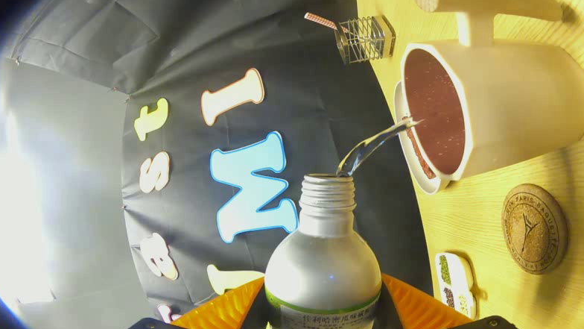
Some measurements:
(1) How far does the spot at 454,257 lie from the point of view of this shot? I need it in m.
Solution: 0.286 m.
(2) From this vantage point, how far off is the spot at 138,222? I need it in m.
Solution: 0.895 m.
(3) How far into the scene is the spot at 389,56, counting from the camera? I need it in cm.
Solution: 42.8 cm.
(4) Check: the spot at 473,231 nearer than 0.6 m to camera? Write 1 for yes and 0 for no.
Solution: 1
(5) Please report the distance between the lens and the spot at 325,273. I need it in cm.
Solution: 9.7 cm.
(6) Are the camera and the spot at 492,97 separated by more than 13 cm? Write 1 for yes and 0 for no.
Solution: 0
